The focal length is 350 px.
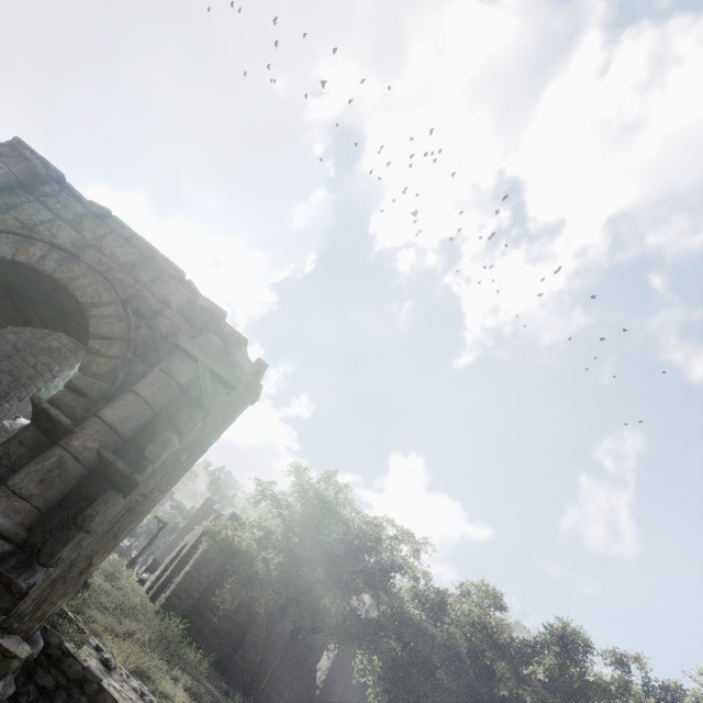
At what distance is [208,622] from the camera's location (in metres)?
18.4

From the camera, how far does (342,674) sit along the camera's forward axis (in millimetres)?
20469

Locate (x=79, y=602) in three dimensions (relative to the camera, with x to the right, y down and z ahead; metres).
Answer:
(-7.08, 6.54, 9.16)

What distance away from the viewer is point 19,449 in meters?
5.51

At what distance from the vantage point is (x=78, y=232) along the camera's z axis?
7625 millimetres

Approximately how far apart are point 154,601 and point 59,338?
54.5ft

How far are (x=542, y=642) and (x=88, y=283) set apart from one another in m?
16.6

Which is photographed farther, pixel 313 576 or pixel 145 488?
pixel 313 576

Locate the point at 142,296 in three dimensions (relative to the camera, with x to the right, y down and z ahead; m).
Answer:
(-4.49, -1.19, 7.55)

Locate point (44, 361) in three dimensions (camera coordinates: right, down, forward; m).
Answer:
(-13.39, 0.46, 15.33)

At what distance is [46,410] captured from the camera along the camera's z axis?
566 centimetres

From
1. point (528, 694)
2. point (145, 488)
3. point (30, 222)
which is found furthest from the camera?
point (528, 694)

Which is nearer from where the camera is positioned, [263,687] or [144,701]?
[144,701]

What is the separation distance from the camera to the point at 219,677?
16.8 m

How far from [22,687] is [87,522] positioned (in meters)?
1.93

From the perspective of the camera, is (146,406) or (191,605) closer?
(146,406)

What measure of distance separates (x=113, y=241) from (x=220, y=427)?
575cm

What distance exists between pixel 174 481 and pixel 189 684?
33.4 ft

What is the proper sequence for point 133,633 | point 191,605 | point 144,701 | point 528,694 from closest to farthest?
point 144,701 → point 528,694 → point 133,633 → point 191,605

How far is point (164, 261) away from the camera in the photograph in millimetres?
8133

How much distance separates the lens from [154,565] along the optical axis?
33.0m

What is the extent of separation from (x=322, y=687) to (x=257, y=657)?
4.34 metres

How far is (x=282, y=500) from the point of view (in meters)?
15.1
